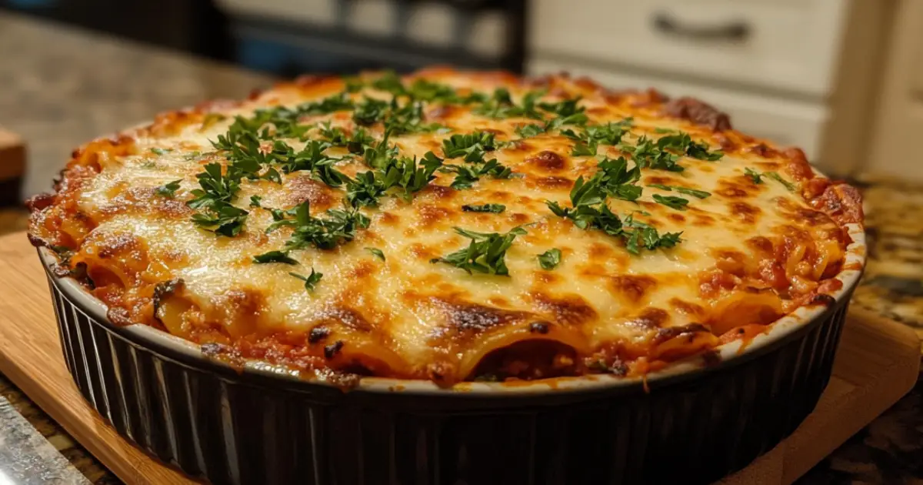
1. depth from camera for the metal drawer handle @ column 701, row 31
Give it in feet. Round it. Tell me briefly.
Approximately 5 ft.
